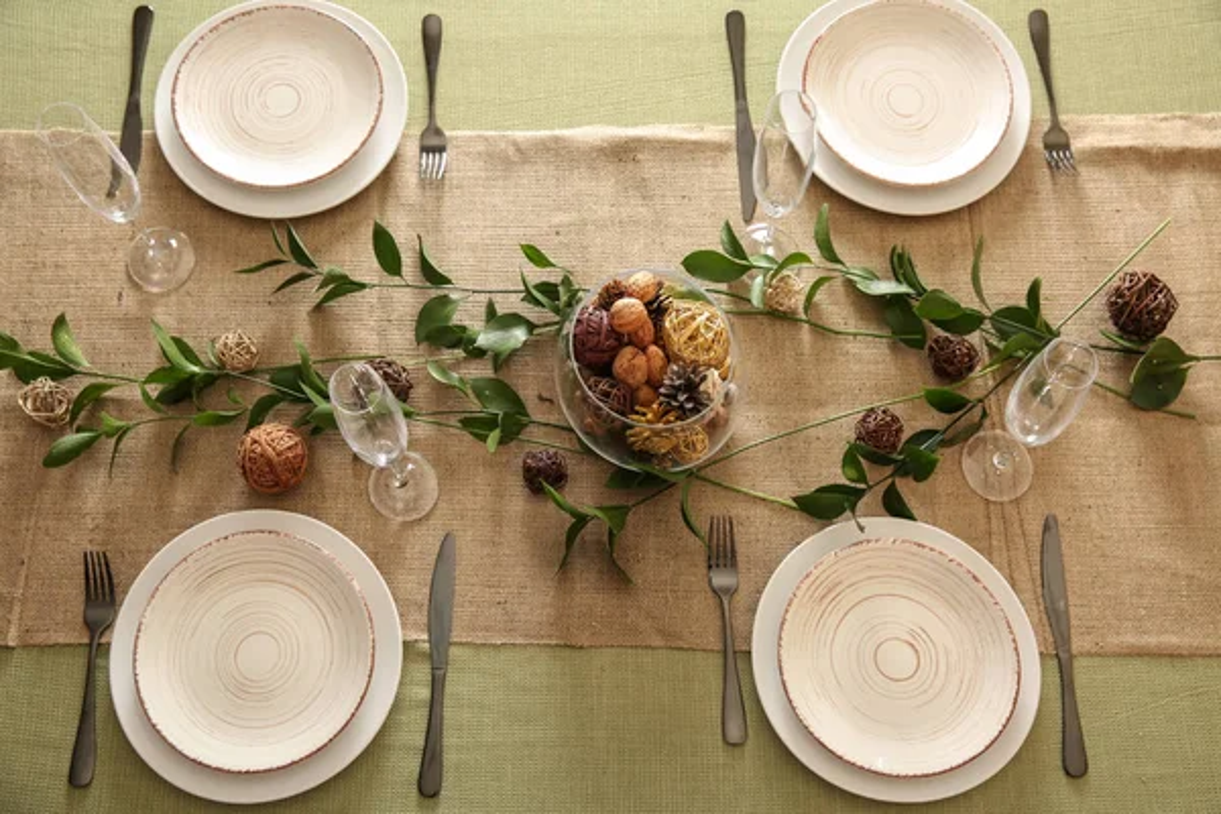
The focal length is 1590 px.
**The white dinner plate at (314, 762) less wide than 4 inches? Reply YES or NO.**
NO

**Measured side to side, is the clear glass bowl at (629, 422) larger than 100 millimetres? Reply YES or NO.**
YES

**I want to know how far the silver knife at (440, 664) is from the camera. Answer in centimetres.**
133.0 centimetres

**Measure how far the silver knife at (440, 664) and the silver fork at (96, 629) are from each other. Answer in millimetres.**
290 millimetres

